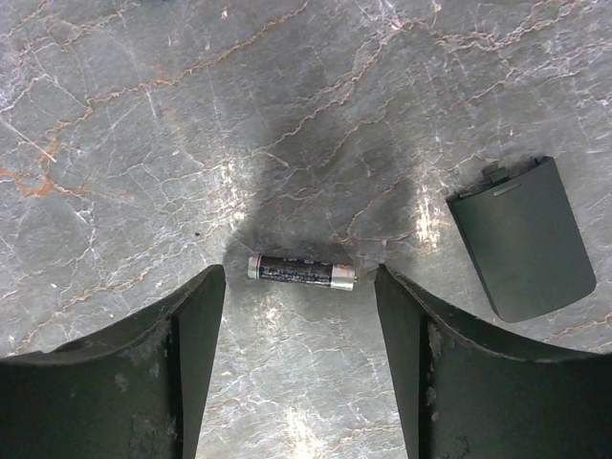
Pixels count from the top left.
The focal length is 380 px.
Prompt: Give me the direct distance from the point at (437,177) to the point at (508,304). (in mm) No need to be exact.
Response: I get 58 mm.

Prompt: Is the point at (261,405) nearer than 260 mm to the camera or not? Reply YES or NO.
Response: YES

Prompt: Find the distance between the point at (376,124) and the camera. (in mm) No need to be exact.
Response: About 138 mm from the camera.

